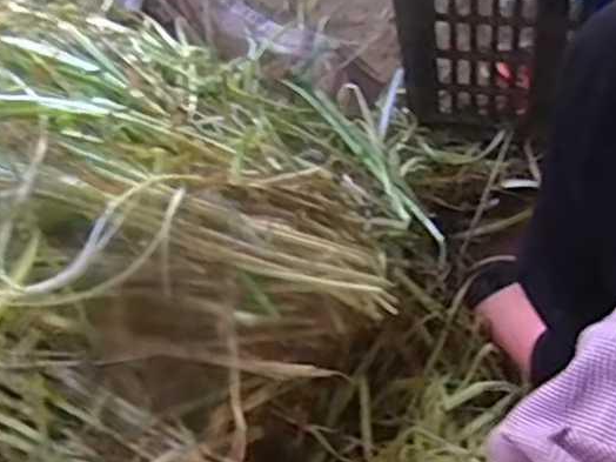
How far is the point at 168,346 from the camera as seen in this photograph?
0.58 meters

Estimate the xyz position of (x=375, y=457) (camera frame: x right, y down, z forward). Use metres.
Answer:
(0.057, 0.184, 0.623)

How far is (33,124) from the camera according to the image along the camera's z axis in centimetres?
62.9

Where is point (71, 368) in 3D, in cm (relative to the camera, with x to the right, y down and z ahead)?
(-17.6, 10.3, 60.1)

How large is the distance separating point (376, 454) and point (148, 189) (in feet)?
0.92

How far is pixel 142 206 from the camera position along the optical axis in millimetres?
573

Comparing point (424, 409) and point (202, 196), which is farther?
point (424, 409)

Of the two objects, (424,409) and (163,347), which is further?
(424,409)

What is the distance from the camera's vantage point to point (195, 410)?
58.0 centimetres

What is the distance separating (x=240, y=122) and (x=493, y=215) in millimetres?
277

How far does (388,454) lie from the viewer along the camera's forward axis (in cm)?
62.6

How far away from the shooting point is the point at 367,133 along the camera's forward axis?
0.77 metres

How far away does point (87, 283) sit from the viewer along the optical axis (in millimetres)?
566

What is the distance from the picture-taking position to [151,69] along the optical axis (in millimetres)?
743

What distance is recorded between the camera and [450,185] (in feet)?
2.59

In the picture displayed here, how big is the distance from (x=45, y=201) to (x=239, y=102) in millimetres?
238

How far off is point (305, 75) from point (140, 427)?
1.424 ft

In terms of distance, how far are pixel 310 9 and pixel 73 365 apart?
56.2 centimetres

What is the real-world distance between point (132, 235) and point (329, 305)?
158 millimetres

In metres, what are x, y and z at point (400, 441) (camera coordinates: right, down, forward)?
(0.079, 0.175, 0.636)
